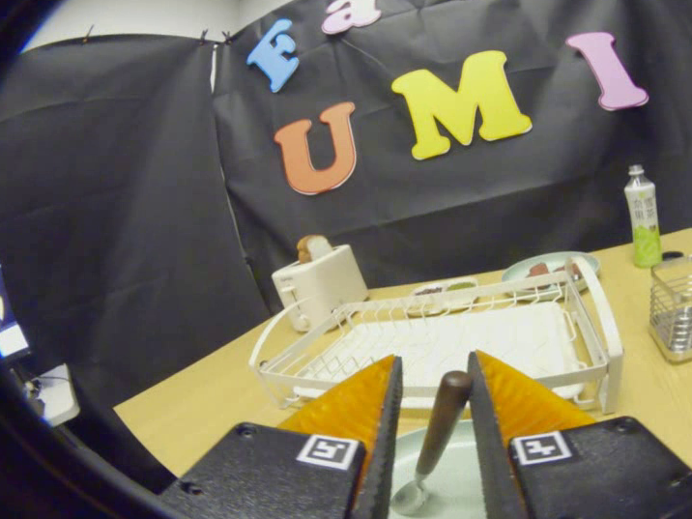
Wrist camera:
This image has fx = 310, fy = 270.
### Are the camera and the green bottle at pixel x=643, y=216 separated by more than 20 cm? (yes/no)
Yes

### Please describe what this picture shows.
A gripper with orange and black fingers holds a utensil with a brown handle over a pale dish, with a white rack and other kitchen items on a wooden-looking table in front of a black backdrop decorated with colourful letters.

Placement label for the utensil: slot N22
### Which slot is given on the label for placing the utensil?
The label gives slot N22 for the utensil.

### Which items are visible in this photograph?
The items in view include a white dish rack, a toaster with bread, a bottle, a clear container, several dishes, a utensil with a brown handle, colourful letters and a gripper.

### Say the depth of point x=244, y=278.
Estimated at 118.9 cm.

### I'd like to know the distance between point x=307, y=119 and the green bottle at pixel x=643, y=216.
Looks like 101.8 cm.

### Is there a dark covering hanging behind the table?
Yes, a dark covering hangs behind the table.

